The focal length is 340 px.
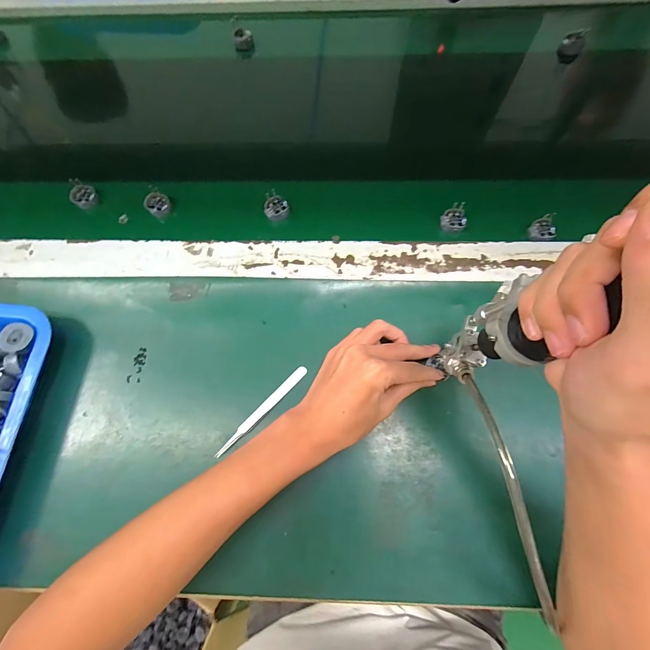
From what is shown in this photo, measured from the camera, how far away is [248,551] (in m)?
0.290

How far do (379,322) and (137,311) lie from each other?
10.09 inches

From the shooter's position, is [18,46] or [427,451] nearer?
[427,451]

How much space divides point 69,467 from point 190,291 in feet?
0.675

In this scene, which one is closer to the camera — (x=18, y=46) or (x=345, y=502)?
(x=345, y=502)

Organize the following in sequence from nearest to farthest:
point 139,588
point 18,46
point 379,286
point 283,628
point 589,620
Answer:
point 589,620 → point 139,588 → point 379,286 → point 283,628 → point 18,46

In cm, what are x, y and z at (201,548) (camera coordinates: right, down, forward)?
(-9.7, 17.6, 26.8)

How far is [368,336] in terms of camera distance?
1.016ft

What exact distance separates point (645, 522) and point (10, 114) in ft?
5.509

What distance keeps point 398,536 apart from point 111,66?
1425 mm

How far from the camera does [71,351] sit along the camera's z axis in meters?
0.354

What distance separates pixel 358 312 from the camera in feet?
1.189

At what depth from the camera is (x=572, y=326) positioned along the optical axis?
5.42 inches

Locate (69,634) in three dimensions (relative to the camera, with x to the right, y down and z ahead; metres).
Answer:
(-0.169, 0.204, 0.224)

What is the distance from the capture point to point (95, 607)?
234 millimetres

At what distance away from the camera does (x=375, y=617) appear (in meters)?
0.411

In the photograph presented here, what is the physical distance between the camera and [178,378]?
0.345 m

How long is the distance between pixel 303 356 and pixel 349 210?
0.297 m

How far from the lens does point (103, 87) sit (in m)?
1.050

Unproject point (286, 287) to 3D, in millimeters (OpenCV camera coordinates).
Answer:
(-42, -40, 367)

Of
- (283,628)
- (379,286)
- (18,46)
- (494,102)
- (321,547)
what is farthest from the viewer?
(18,46)

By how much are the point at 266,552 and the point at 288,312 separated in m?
0.221

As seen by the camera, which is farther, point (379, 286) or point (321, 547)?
point (379, 286)
